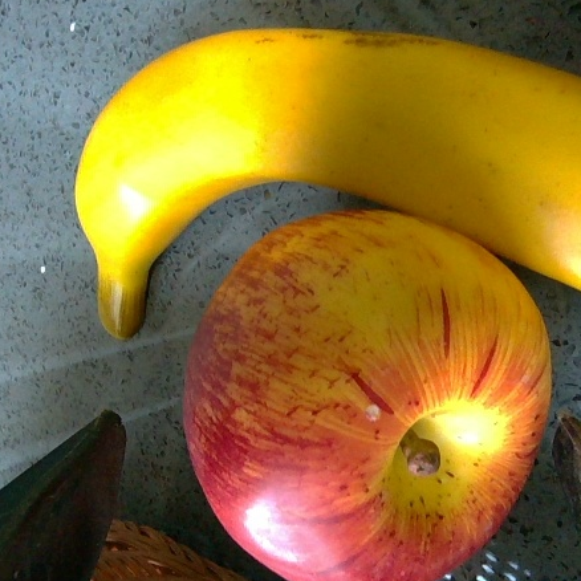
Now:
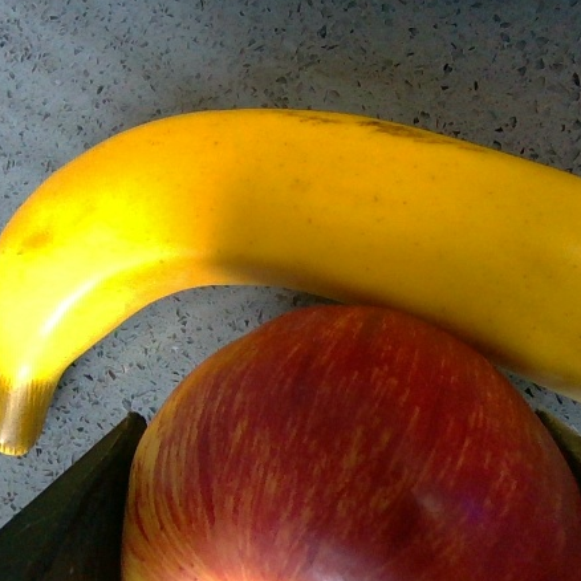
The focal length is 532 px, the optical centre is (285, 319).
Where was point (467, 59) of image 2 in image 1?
out of view
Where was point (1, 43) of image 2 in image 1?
out of view
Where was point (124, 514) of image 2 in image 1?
on the gripper
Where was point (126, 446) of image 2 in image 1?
on the gripper
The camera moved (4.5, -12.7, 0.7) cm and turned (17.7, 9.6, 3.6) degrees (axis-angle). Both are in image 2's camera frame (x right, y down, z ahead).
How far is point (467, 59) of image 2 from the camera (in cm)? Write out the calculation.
In image 1: out of view, so can't triangulate
Estimated depth ≈ 13.1 cm
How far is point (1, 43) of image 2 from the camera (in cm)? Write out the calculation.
In image 1: out of view, so can't triangulate
Estimated depth ≈ 19.6 cm
